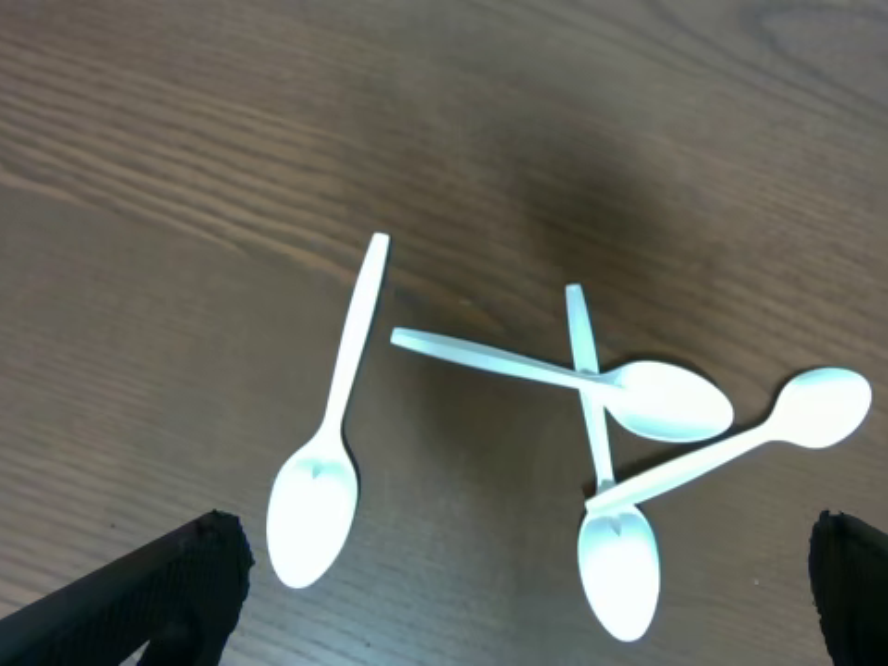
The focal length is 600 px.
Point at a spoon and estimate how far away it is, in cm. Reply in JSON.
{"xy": [315, 489], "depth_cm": 26.5}
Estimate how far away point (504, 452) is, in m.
0.287
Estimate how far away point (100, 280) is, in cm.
28.9
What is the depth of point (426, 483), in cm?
27.9
